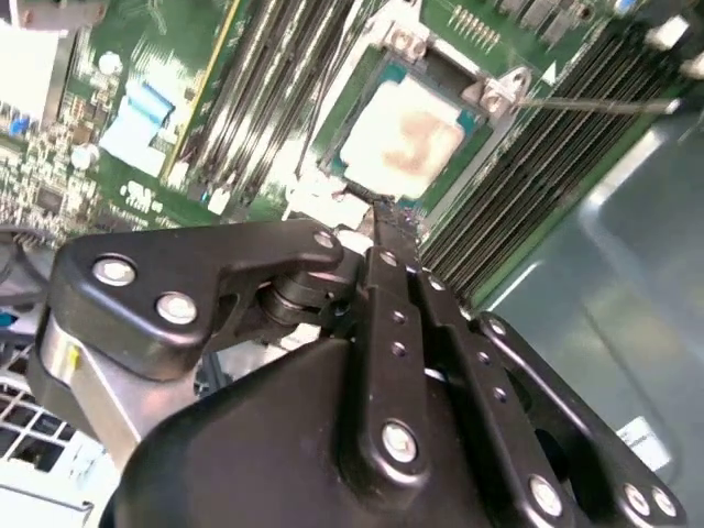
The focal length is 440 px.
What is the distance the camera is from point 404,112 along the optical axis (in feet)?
0.592

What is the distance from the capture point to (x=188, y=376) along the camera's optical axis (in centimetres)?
7.3

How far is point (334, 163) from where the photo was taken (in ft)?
0.641

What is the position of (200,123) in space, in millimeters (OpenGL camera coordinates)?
(-61, 56, -177)

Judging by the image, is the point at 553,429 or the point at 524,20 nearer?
the point at 553,429

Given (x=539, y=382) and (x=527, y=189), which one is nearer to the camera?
(x=539, y=382)

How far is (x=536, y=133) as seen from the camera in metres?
0.192

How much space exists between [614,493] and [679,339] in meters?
0.087

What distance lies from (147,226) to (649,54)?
0.233 metres

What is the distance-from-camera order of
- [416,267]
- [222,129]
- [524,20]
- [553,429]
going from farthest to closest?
[222,129], [524,20], [416,267], [553,429]

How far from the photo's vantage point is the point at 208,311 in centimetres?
7.3

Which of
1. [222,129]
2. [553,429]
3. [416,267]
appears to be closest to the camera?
[553,429]

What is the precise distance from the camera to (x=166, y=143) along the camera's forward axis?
0.197 m

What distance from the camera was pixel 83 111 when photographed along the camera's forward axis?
19.0cm

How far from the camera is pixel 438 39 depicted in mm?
171

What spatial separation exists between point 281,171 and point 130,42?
7.9cm

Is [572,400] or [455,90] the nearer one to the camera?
[572,400]

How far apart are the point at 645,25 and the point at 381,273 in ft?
0.460

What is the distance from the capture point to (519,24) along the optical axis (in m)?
0.169

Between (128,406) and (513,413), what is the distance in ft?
0.216

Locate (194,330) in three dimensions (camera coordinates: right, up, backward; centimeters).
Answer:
(-2.4, -1.1, -6.8)

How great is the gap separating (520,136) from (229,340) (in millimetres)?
157

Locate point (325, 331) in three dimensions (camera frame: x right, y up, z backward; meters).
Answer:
(-0.007, -0.018, -0.116)
